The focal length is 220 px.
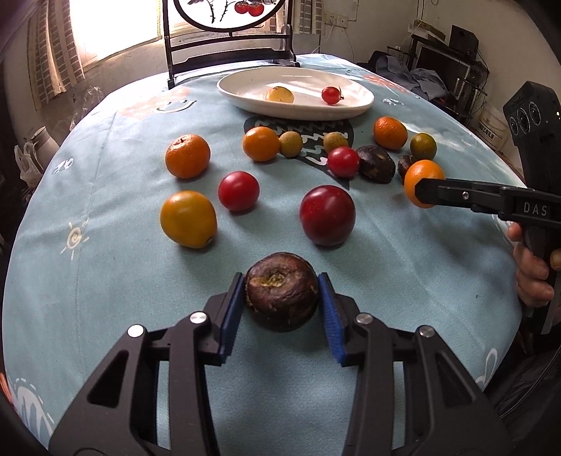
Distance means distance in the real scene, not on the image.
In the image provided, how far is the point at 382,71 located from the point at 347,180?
127.7 cm

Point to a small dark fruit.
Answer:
[406,165]

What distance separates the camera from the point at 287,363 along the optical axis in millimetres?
96

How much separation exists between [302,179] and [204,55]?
0.52 m

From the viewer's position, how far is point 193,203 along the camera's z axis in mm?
127

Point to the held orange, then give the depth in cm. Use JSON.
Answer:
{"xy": [421, 174], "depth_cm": 13.6}

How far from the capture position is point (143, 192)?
0.570 ft

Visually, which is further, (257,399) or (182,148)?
(182,148)

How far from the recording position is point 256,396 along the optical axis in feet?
0.27

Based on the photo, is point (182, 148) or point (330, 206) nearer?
point (330, 206)

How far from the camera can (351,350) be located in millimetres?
65

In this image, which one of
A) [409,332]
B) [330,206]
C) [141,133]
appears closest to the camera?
[409,332]

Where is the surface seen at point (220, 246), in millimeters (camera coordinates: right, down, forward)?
(-41, 17, 143)

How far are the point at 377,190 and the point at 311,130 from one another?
0.402 ft

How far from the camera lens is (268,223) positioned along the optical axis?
0.518 ft

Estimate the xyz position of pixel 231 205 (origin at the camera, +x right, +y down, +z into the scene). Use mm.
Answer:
(-35, -12, 152)

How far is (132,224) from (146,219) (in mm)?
15

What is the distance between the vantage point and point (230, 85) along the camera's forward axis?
312mm

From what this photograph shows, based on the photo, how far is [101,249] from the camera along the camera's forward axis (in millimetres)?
132
